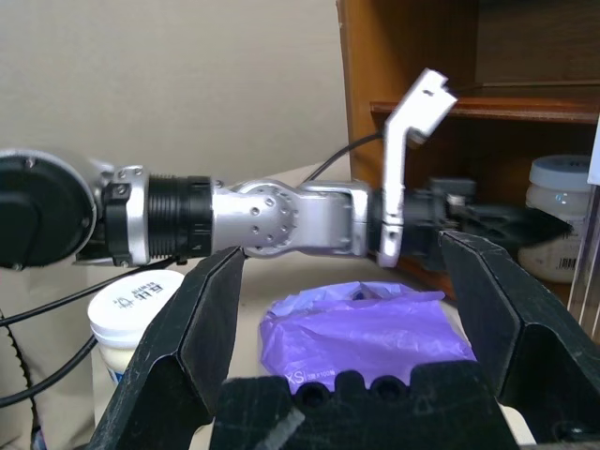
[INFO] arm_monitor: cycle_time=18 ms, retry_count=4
Tell me how far it is between the spot seen at (375, 328) and the spot at (67, 243). I need it in cm.
About 17.1 cm
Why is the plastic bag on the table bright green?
The plastic bag is actually purple, not green.
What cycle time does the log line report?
18 ms
Looking at this photo, is the spot at (447, 207) or the spot at (67, 243) farther from where the picture was taken?
The spot at (447, 207)
Distance of the spot at (522, 383) from the lens in cm?
About 7.0 cm
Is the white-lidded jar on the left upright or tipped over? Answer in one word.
Upright
Let me know the depth of the spot seen at (375, 328). I need it in cm.
About 19.9 cm
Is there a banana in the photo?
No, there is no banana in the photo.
